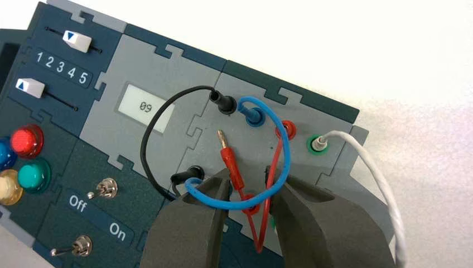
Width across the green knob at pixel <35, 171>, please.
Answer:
2.7 centimetres.
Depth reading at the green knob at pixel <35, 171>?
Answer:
20.5 centimetres.
